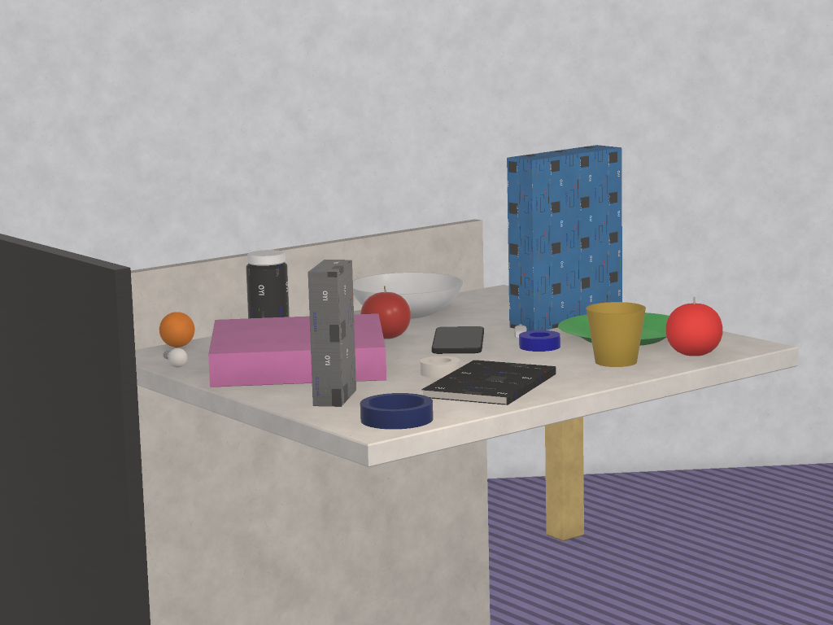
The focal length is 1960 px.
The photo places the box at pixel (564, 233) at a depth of 3.06 m.
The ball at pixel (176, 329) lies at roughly 2.98 m from the camera.
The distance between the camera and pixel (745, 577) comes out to 4.56 m.
